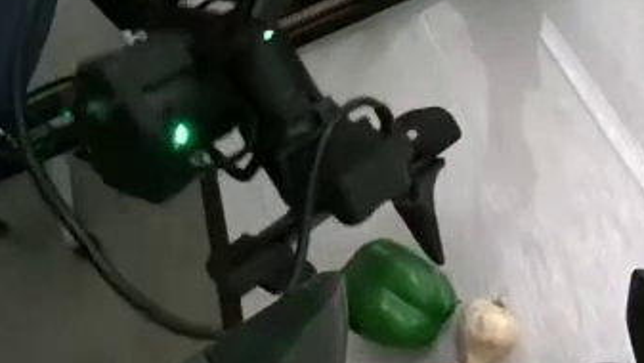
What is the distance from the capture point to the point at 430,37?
0.627 metres

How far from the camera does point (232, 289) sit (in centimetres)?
36.4

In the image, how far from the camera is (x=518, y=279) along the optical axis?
0.472 m

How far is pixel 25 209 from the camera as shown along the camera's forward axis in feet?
6.588

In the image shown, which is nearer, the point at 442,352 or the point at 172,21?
the point at 172,21

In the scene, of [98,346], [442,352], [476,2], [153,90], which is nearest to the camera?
[153,90]

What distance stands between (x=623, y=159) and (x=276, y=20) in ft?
1.041

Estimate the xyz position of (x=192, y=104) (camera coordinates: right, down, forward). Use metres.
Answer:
(-0.064, -0.039, 0.328)

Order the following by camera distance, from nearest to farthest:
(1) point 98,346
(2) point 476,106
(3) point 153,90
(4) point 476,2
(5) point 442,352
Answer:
(3) point 153,90 < (5) point 442,352 < (2) point 476,106 < (4) point 476,2 < (1) point 98,346

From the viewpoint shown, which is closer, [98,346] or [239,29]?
[239,29]

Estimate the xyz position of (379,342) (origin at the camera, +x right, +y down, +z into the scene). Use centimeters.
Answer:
(4.2, 11.5, 43.9)

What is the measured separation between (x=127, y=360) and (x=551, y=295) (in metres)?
1.376

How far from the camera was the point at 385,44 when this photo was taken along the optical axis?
0.645 metres

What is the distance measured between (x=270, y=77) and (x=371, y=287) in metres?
0.171

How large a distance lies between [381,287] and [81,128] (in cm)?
21.6

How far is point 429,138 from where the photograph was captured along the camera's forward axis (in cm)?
40.4

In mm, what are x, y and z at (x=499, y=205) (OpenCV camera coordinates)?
(151, 20, 509)

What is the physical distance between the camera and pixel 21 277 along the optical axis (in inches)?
74.29

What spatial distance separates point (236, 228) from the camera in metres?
0.603

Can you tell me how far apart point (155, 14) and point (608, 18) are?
0.417 metres

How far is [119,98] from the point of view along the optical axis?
0.310m

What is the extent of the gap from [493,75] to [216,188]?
29.2 centimetres

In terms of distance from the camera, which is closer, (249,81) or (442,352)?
(249,81)
